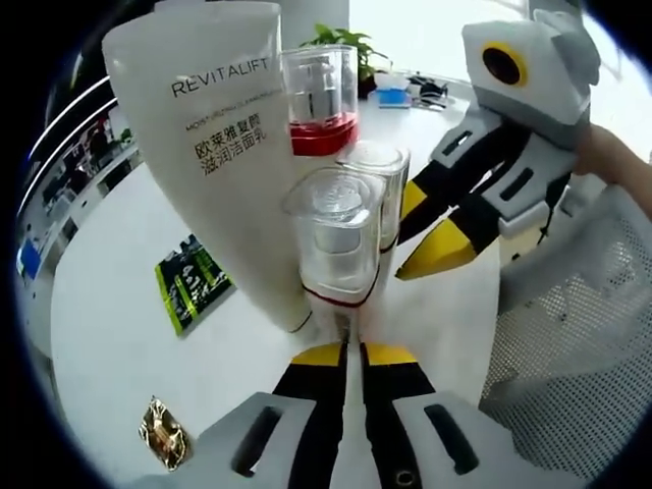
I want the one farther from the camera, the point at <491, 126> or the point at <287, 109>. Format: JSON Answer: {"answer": "point at <491, 126>"}
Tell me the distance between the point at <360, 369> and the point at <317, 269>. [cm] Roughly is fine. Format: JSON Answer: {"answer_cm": 10}
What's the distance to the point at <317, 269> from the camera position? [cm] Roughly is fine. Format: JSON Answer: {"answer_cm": 7}
